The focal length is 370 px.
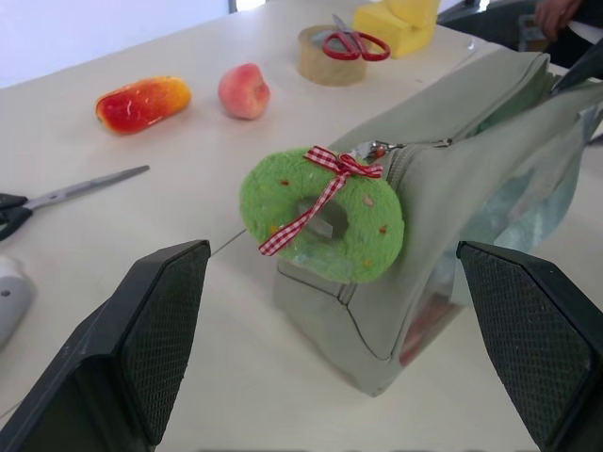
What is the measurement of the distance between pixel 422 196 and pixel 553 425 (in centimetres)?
10.8

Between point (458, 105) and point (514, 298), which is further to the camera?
point (458, 105)

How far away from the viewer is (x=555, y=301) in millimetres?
67

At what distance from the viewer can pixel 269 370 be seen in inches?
9.97

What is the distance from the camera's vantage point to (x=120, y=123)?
0.400 m

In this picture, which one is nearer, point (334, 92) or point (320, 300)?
point (320, 300)

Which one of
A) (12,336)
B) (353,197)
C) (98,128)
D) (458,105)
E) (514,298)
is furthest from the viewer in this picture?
(98,128)

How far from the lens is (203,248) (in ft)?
0.328

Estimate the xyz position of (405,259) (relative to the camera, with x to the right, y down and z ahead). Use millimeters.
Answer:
(46, 14, 164)

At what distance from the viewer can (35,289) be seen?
0.287m

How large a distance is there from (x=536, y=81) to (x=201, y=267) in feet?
0.766

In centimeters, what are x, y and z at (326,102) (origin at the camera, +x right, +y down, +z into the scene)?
(3.2, -16.9, 49.5)

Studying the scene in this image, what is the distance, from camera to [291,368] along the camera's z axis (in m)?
0.255

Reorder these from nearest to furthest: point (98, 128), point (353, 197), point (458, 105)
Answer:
point (353, 197), point (458, 105), point (98, 128)

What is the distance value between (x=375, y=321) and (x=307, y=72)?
42.7cm

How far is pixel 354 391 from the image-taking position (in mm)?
246

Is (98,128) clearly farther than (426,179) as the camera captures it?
Yes

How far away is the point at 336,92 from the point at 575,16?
693mm

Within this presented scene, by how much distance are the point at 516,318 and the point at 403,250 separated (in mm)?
87

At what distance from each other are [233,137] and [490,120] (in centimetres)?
29.6

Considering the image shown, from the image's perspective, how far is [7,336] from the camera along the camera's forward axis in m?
0.256

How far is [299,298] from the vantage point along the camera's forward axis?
0.245 meters

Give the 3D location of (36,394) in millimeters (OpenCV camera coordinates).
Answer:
(-40, 25, 55)
